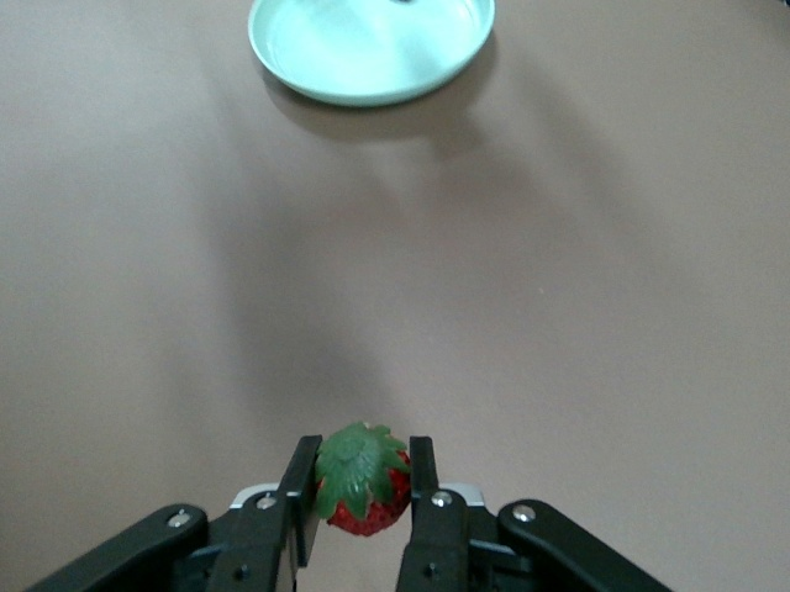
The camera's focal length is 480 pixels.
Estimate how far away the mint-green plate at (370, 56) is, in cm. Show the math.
Real span ≈ 16.9 cm
Edges: (254, 53), (477, 53)
Span in the image = 477 − 254 = 223 px
Distance = focal length × real span ÷ span in the image = 480 × 16.9 ÷ 223 = 36.4 cm
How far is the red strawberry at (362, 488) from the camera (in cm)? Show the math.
Real span ≈ 3.2 cm
Edges: (362, 422), (362, 535)
Span in the image = 535 − 422 = 113 px
Distance = focal length × real span ÷ span in the image = 480 × 3.2 ÷ 113 = 13.6 cm
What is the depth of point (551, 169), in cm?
33.0
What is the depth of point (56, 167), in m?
0.36
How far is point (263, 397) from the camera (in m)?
0.27
